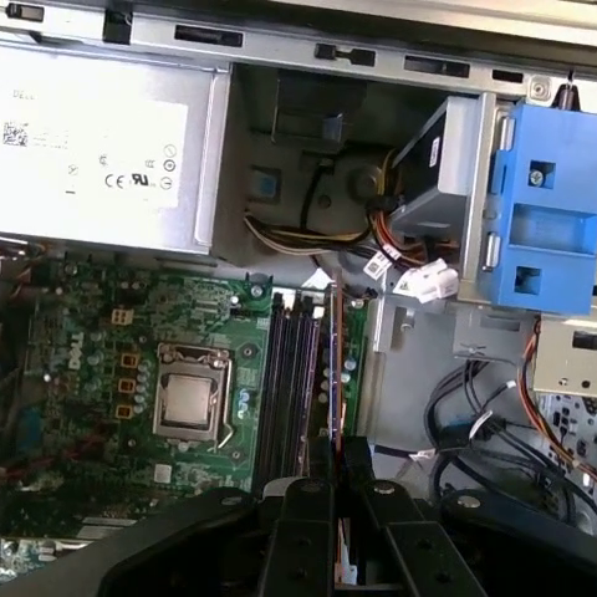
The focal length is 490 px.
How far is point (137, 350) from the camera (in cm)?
34.9
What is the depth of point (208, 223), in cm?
20.5
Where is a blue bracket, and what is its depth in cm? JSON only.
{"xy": [545, 212], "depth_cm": 20.2}
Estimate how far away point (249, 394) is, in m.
0.352
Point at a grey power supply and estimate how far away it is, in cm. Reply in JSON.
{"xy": [61, 143], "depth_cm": 20.3}
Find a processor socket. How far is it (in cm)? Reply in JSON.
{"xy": [189, 399], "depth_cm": 34.6}
